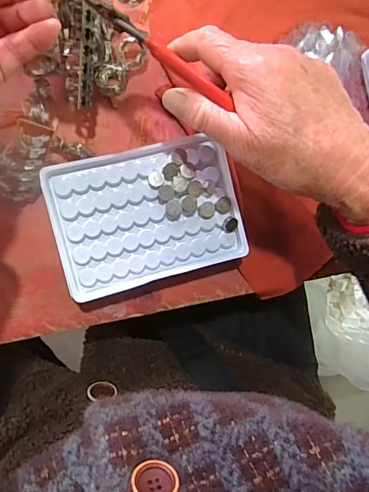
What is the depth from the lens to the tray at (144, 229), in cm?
31.4
